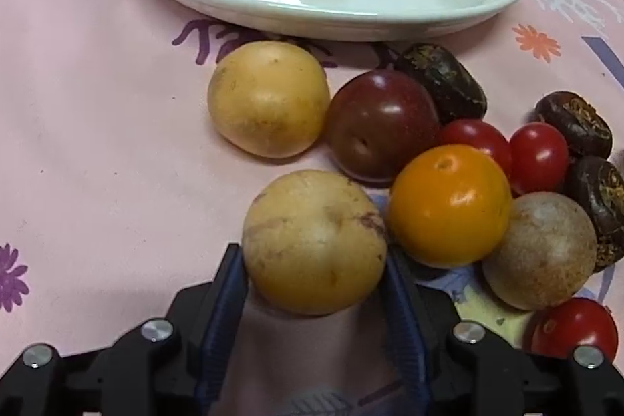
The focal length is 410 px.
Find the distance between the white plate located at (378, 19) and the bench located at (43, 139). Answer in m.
About 0.147m apart.
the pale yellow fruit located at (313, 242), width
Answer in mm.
roughly 38mm
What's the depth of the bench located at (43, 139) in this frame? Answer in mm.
Estimated at 148mm.
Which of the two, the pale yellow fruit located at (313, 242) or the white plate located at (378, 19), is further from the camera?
The white plate is farther.
